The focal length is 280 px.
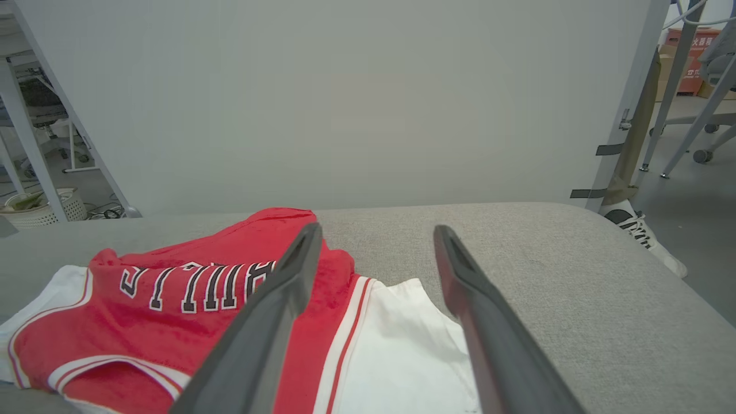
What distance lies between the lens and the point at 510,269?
0.298 meters

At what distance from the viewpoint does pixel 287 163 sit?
633mm

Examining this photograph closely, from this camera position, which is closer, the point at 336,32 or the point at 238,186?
the point at 336,32

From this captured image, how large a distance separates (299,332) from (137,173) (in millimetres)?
758

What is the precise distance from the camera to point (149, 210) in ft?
2.602

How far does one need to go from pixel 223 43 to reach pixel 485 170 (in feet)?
1.842

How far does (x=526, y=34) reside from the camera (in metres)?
0.438

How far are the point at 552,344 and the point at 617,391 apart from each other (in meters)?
0.048

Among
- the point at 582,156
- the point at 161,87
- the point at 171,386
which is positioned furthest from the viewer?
the point at 161,87

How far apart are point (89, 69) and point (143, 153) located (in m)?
0.205

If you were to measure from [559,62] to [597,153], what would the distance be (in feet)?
0.636

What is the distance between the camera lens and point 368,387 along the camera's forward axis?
20.1cm

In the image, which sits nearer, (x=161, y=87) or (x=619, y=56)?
(x=619, y=56)

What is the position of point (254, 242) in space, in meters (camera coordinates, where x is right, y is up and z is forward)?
(-0.148, -0.048, 0.367)

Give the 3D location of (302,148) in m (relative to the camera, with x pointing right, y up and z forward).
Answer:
(-0.139, 0.126, 0.607)

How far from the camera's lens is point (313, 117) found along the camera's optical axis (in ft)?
1.857

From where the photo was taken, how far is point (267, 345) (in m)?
0.064

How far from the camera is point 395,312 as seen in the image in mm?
248

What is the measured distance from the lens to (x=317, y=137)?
1.929 feet

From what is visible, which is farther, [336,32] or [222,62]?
[222,62]

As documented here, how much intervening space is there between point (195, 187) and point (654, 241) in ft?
3.645

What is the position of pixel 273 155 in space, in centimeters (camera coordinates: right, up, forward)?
(-21.0, 11.3, 62.8)

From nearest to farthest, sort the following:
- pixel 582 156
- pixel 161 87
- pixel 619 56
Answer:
pixel 619 56, pixel 582 156, pixel 161 87
